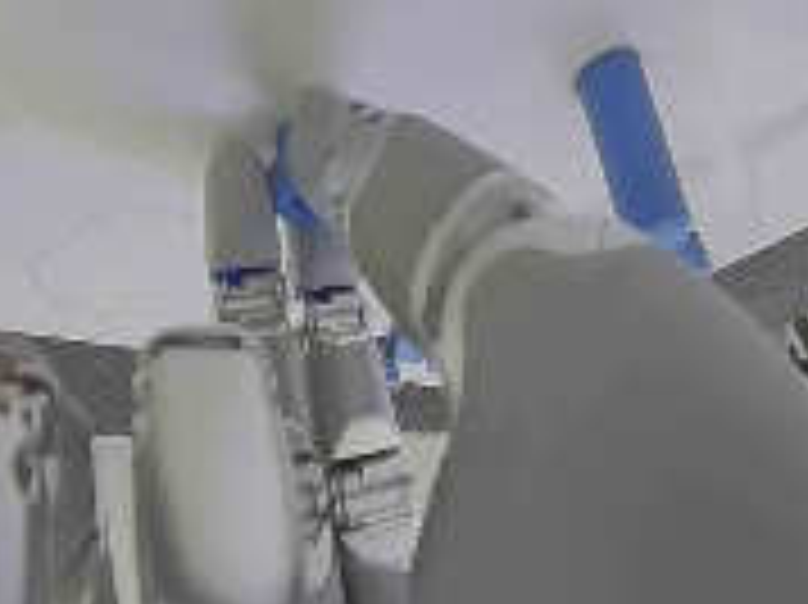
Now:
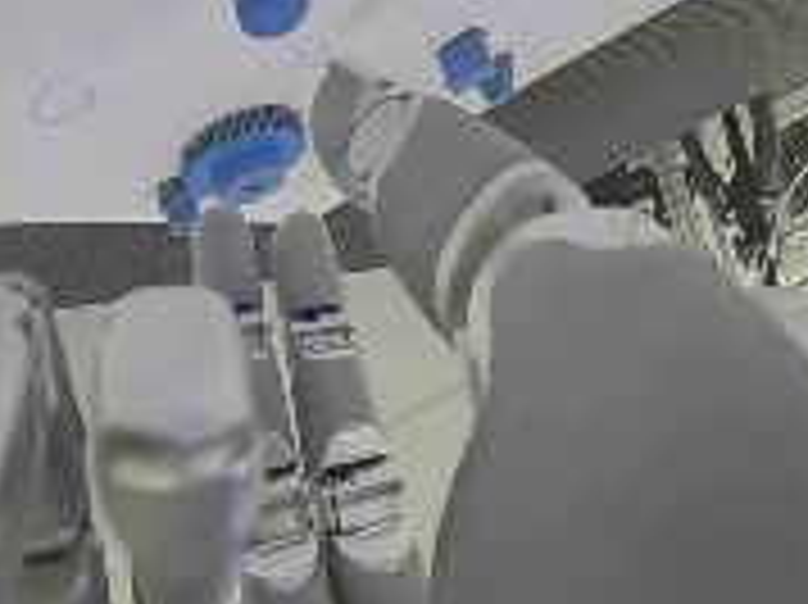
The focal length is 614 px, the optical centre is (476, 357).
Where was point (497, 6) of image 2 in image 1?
[721, 215]
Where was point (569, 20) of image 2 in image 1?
[769, 227]
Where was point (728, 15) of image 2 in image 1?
out of view
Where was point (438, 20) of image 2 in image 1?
hidden
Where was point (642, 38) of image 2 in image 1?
out of view
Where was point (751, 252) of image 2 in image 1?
out of view
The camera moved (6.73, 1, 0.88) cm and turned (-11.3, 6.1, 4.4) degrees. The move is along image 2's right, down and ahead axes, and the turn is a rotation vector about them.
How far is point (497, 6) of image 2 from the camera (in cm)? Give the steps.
Match in image 1: (721, 215)
Lens distortion: too large to triangulate
Depth ≈ 24.4 cm
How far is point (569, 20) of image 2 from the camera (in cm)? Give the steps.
Match in image 1: (769, 227)
Lens distortion: too large to triangulate
Depth ≈ 27.9 cm
